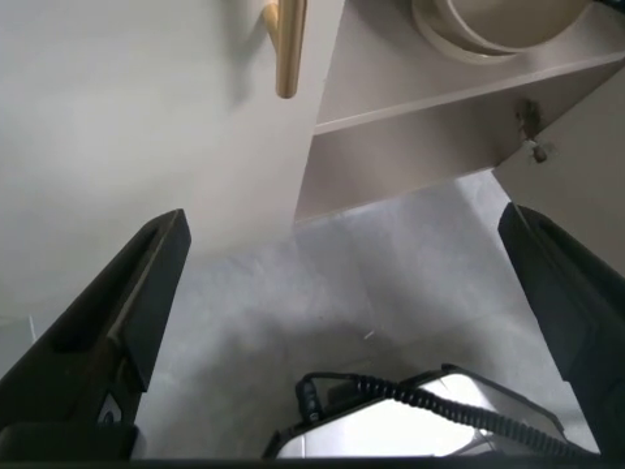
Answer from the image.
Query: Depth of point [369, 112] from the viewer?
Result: 37.8 cm
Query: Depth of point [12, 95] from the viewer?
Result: 17.6 cm
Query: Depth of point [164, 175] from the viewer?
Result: 30.2 cm
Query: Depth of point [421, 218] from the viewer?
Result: 79.9 cm
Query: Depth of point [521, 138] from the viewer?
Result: 62.8 cm
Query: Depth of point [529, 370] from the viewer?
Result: 75.1 cm
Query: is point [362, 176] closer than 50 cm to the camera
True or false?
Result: False
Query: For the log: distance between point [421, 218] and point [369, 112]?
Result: 45.5 cm
